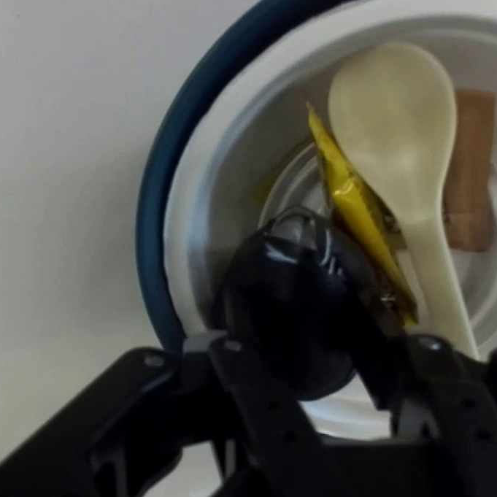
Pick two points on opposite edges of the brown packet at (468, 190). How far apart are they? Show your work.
True span ≈ 5.5 cm
Endpoints: (467, 250), (471, 90)
Span in the image = sqrt((471 - 467)^2 + (250 - 90)^2) = 160 px
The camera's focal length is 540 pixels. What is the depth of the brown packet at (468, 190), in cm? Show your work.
Depth = focal length * true span / span in the image = 540 * 5.5 / 160 = 18.6 cm
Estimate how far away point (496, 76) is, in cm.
16.3
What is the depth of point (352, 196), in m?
0.178
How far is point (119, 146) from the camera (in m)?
0.221
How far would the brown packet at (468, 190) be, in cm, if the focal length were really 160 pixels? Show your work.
Depth = focal length * true span / span in the image = 160 * 5.5 / 160 = 5.5 cm
